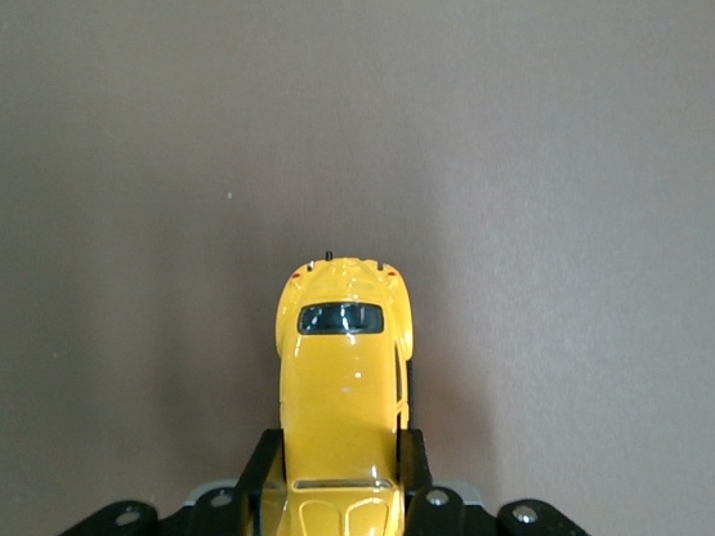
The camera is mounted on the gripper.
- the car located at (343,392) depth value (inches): 5.6
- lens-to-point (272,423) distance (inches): 7.3
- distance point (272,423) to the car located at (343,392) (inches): 2.2
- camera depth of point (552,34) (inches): 7.1
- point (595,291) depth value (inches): 6.8
